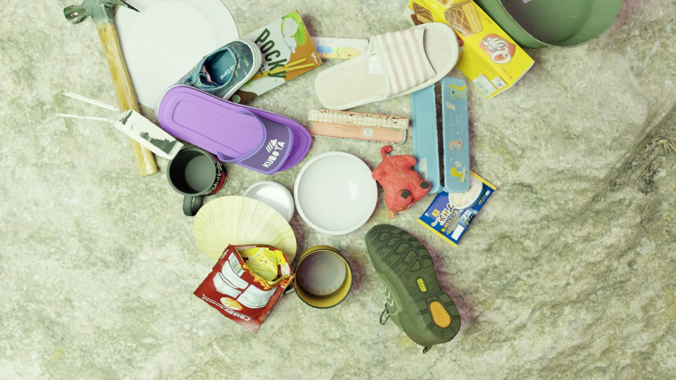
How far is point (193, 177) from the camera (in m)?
0.808
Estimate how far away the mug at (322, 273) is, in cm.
85.8
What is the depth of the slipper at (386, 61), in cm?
83.6
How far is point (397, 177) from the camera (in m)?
0.837
